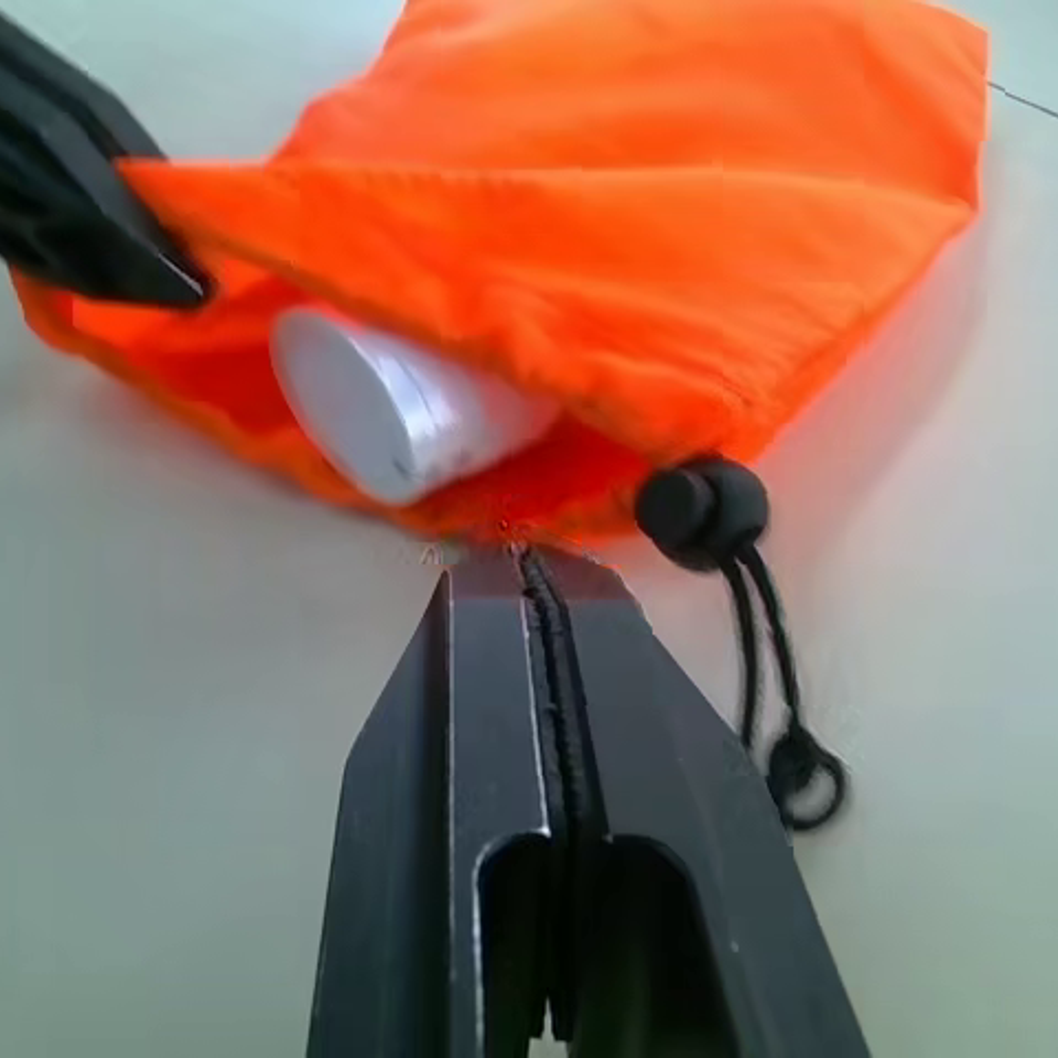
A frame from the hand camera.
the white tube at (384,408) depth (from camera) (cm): 13
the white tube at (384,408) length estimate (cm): 4
